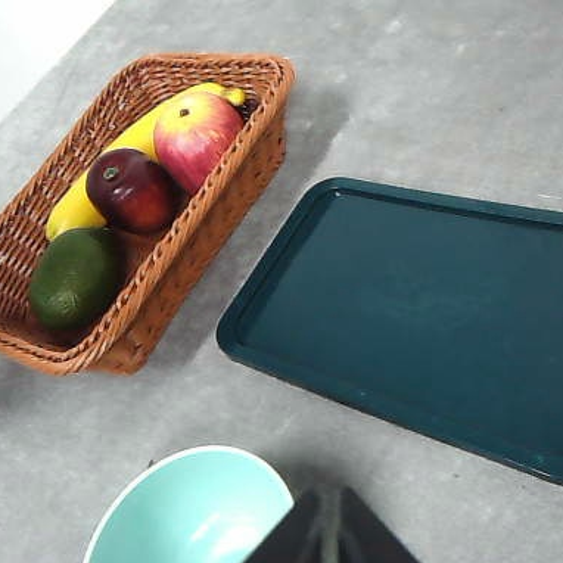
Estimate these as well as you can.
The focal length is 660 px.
Input: sideways and vertical correction to aim the gripper at the red-orange round fruit near (198, 136) (millimetres)?
Output: Move 92 mm to the left and 43 mm up to align with the red-orange round fruit near (198, 136).
Input: sideways and vertical correction to aim the gripper at the dark maroon round fruit near (131, 189) (millimetres)?
Output: Move 143 mm to the left and 6 mm up to align with the dark maroon round fruit near (131, 189).
Input: What forward distance along the gripper's pointing direction separates the fingertips from the dark maroon round fruit near (131, 189) (millimetres)?
Output: Still 398 mm.
Input: What's the along-axis gap between the gripper tips and the flat dark teal rectangular tray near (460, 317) (millimetres)?
Output: Roughly 275 mm ahead of the tips.
Input: What distance along the pointing axis separates the jaws from the oblong woven brown wicker basket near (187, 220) (millimetres)?
Output: About 341 mm, forward only.
Input: How far are the tips of the gripper jaws from the dull dark olive-green oval avocado (millimetres)?
Output: It measures 400 mm.
Input: Distance the end effector must still advance to draw level with the red-orange round fruit near (198, 136) (millimetres)?
Output: Around 402 mm to go.
Input: Could you work out how far sideways the hand has to go to line up with the flat dark teal rectangular tray (millimetres)?
Output: Around 81 mm to the right.
